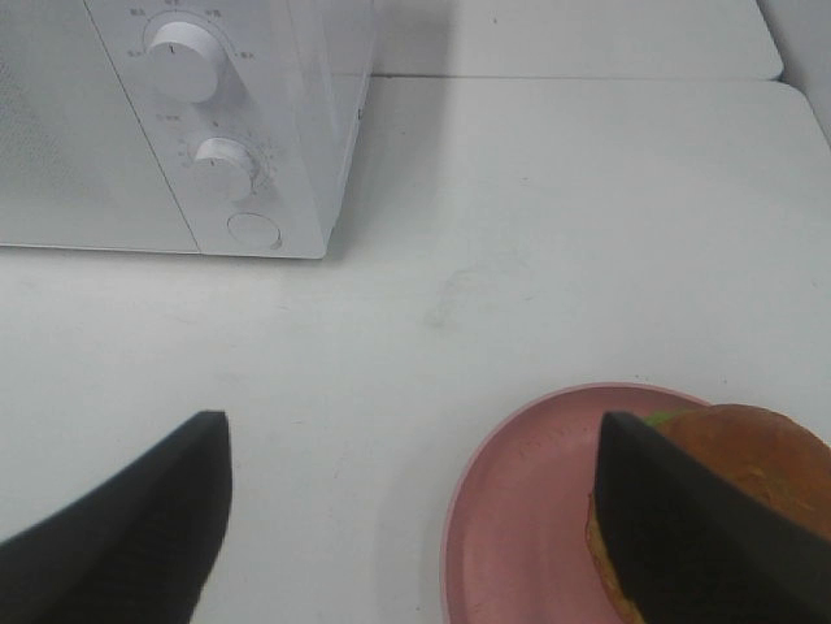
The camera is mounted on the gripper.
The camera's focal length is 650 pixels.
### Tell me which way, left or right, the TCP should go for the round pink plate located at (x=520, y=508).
Right.

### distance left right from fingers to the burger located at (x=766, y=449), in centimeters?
15.2cm right.

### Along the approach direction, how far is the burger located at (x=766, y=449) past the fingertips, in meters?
0.132m.

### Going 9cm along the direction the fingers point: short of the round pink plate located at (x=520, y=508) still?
Yes.

